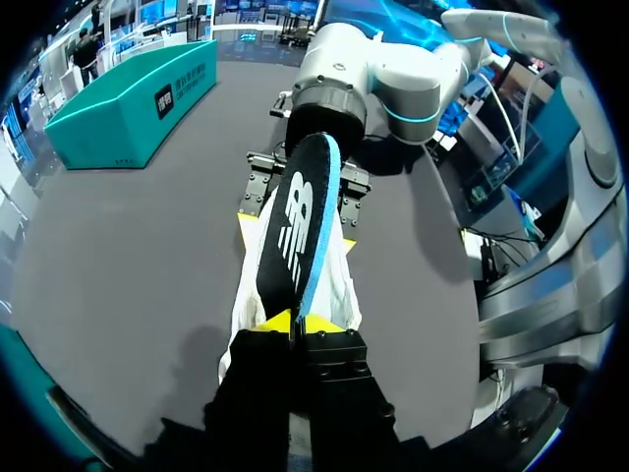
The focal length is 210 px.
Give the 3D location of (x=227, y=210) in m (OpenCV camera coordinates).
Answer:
(-0.104, -0.032, 0.257)

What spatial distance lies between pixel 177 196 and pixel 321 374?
28.5 cm

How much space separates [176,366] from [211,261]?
0.431 feet

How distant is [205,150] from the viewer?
11.77 inches

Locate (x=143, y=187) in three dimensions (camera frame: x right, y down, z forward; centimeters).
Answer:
(-25.2, -7.4, 24.2)

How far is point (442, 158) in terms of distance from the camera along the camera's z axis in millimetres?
2004

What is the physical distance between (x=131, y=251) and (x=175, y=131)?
252mm

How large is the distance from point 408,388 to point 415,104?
38.2cm

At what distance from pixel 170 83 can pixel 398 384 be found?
0.585 meters

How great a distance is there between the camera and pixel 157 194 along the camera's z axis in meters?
0.243

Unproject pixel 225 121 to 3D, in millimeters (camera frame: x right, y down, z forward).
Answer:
(-162, -225, 345)

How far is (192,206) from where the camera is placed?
248 millimetres

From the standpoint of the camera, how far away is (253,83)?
1.492 feet

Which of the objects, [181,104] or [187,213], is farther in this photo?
[181,104]

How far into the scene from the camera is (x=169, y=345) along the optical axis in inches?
6.48

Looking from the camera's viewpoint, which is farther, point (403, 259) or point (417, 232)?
point (417, 232)

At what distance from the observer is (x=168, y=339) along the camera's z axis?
167 mm

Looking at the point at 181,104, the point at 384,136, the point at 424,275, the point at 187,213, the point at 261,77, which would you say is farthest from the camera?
the point at 261,77

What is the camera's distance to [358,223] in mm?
292

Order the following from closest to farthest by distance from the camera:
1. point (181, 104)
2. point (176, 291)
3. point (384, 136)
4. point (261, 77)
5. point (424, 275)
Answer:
1. point (176, 291)
2. point (424, 275)
3. point (181, 104)
4. point (384, 136)
5. point (261, 77)

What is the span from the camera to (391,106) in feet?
0.828

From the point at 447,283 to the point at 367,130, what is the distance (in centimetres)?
37.0
